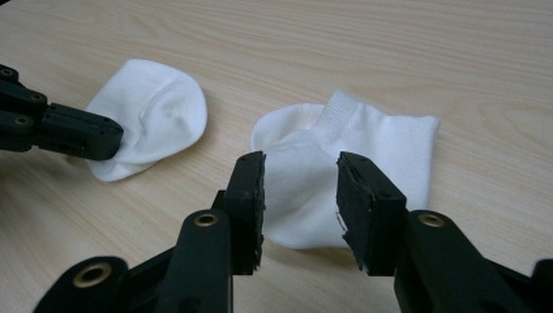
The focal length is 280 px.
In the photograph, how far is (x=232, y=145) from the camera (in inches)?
7.22

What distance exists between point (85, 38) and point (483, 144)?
14.43 inches

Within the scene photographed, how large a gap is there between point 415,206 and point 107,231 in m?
0.164

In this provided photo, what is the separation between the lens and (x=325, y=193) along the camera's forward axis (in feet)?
0.456

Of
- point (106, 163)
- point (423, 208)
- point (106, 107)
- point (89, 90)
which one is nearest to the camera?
point (423, 208)

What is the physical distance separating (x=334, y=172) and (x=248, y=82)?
0.112 metres

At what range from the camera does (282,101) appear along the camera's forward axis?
0.200 meters

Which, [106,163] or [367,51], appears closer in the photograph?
[106,163]

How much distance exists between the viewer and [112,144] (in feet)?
0.578

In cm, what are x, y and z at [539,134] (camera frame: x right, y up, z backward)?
(14.5, 1.2, -15.6)

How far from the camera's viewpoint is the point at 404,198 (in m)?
0.070

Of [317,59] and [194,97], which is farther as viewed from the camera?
[317,59]

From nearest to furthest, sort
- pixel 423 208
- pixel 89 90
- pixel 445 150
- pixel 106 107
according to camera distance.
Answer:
pixel 423 208 < pixel 445 150 < pixel 106 107 < pixel 89 90

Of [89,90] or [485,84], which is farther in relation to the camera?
[89,90]

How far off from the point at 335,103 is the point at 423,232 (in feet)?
0.332

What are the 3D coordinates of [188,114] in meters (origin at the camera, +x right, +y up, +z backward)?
(-0.057, 0.028, -0.186)

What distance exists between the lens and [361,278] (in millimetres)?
128

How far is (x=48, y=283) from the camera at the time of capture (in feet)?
0.486

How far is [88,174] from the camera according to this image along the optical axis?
188 millimetres

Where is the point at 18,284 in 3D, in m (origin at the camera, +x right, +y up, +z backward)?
(-0.137, -0.069, -0.150)

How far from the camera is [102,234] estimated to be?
0.526ft

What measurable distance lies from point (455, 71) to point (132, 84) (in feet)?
0.753

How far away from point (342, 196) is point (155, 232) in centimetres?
11.1
